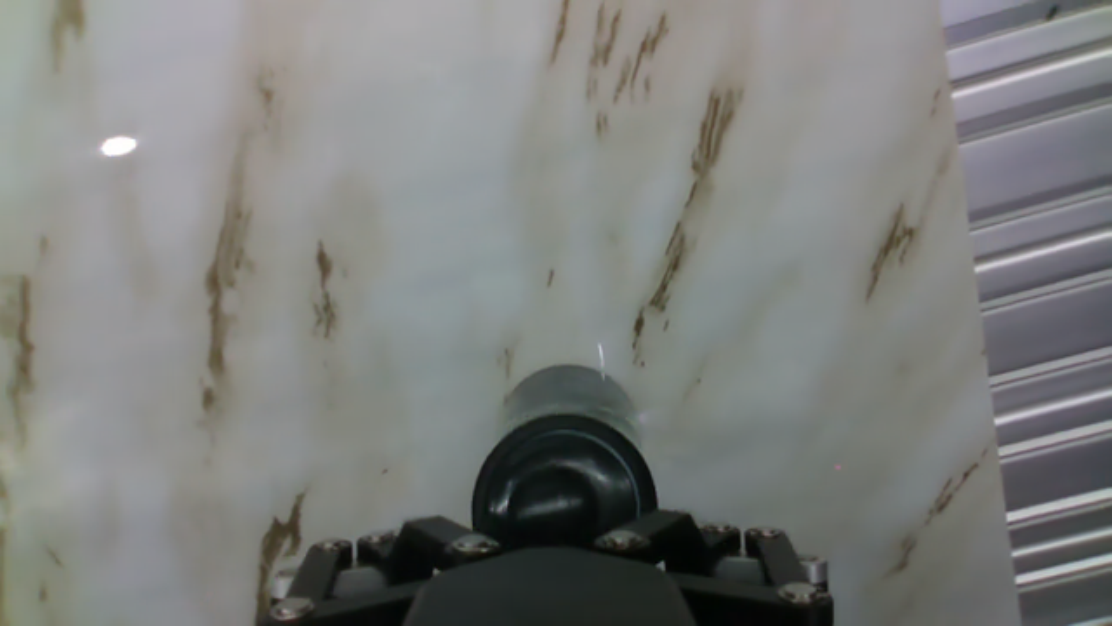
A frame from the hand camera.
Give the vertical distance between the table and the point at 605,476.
11.6 cm

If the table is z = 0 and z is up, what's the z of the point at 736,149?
0.0 cm

